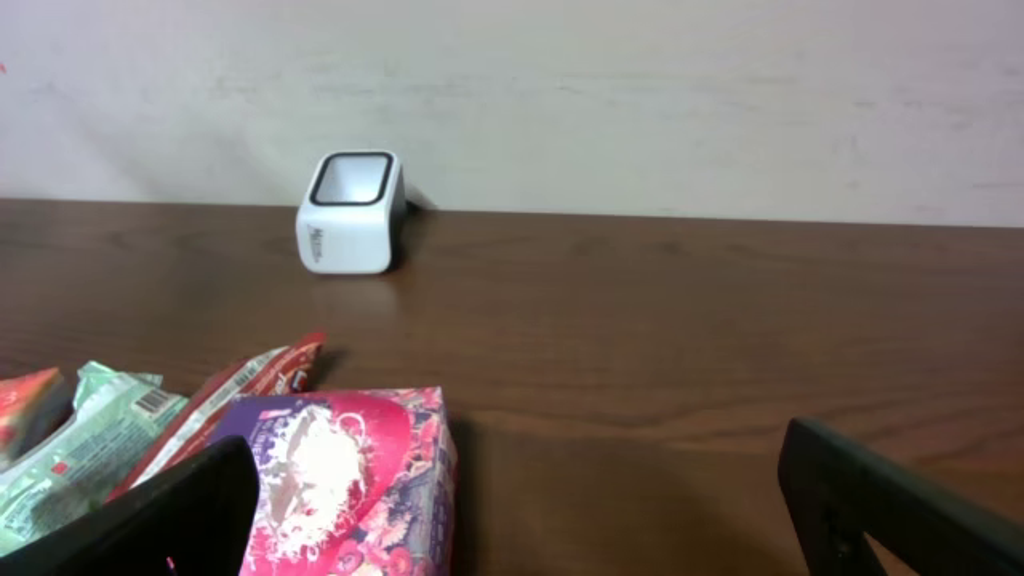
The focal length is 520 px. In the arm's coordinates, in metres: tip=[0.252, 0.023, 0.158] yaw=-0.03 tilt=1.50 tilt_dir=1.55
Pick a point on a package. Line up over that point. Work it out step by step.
Package: pixel (354, 450)
Going straight down, the gripper lands: below the picture
Error right in the picture ≈ -0.074 m
Error up in the picture ≈ 0.106 m
Picture right, in the arm's axes = (cos(yaw), sin(yaw)) = (cos(-0.03), sin(-0.03)) = (1.000, -0.030)
Picture up, in the arm's axes = (-sin(yaw), cos(yaw)) = (0.030, 1.000)
Move = error right * picture right + error up * picture up = -0.074 * (1.000, -0.030) + 0.106 * (0.030, 1.000) = (-0.071, 0.108) m
New position = tip + move = (0.252, 0.023) + (-0.071, 0.108) = (0.181, 0.131) m
Length of the move = sqrt((-0.071)^2 + 0.108^2) = 0.129 m
Already lined up (within 0.02 m)? 0.129 >= 0.02, so no
